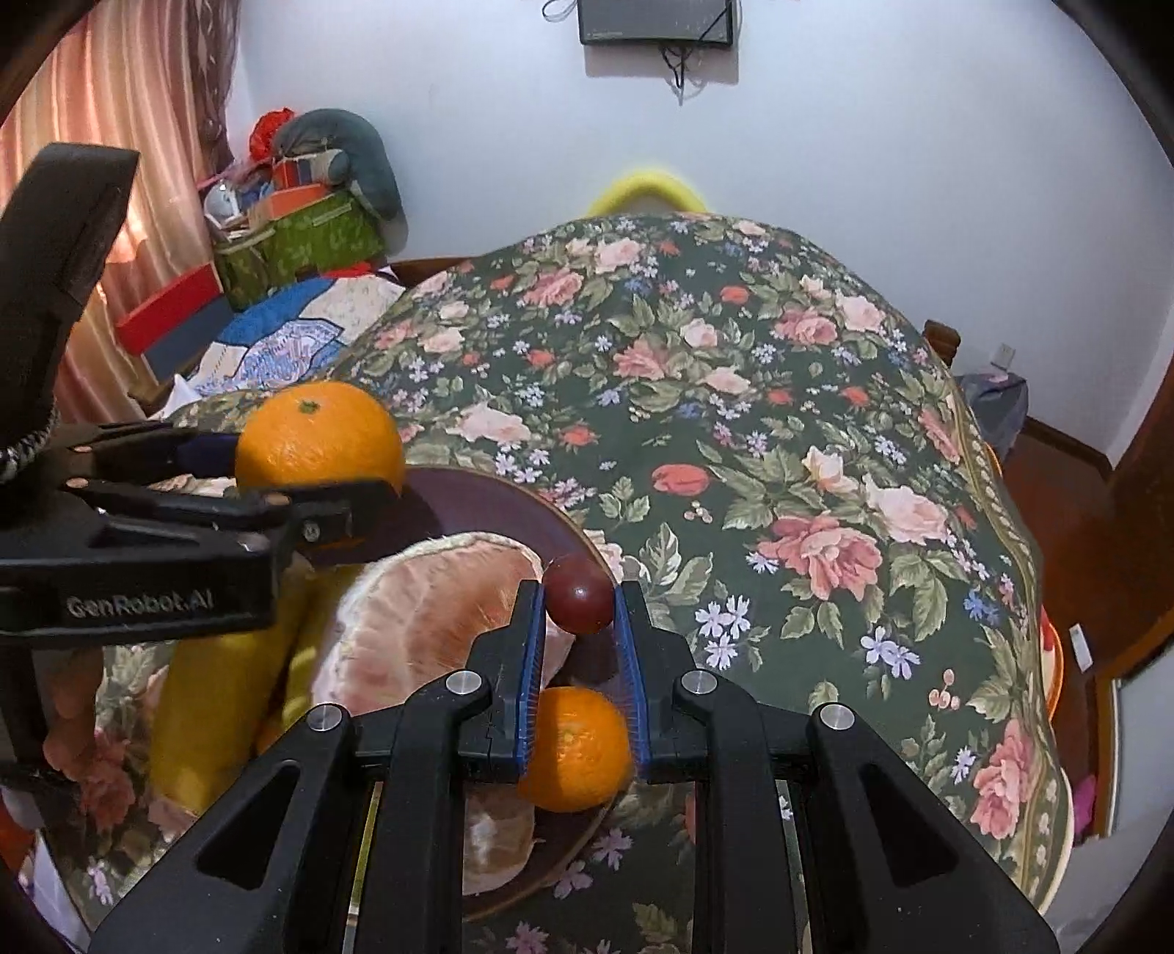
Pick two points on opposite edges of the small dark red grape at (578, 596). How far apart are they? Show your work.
True span ≈ 2.2 cm
Endpoints: (578, 553), (578, 635)
Span in the image = 635 − 553 = 82 px
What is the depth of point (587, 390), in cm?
33.4
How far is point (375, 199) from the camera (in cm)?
120.4
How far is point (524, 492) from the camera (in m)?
0.190
